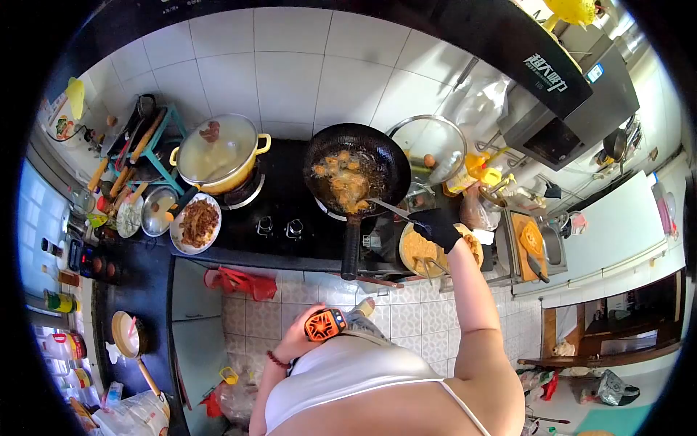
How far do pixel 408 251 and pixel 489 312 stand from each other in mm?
445

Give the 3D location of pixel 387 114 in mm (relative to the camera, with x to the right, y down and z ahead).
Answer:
(98, -422, 762)

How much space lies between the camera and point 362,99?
2.304 feet

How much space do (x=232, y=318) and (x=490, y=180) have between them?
1623mm

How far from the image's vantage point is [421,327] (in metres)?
1.488

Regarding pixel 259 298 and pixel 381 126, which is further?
pixel 259 298

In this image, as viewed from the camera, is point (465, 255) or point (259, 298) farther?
point (259, 298)

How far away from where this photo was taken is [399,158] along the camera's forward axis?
0.666 metres

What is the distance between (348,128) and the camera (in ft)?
2.273

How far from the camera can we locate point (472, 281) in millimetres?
401

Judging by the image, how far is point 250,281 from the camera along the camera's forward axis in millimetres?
956

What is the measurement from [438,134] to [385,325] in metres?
1.240

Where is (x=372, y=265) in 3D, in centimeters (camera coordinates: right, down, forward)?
(3.9, 14.2, 80.2)

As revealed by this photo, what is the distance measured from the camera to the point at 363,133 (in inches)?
27.50

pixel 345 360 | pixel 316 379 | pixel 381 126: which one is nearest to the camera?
pixel 316 379

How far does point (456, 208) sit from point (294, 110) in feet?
2.645

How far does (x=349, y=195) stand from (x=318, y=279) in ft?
3.042

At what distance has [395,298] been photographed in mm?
1520

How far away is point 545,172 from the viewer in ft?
2.922

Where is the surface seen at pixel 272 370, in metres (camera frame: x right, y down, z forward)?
(-0.181, 0.291, 0.359)

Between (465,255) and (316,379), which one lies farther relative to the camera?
(465,255)

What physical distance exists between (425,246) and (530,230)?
747 millimetres

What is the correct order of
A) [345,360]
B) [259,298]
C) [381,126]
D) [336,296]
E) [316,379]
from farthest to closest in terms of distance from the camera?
[336,296] > [259,298] > [381,126] > [345,360] > [316,379]
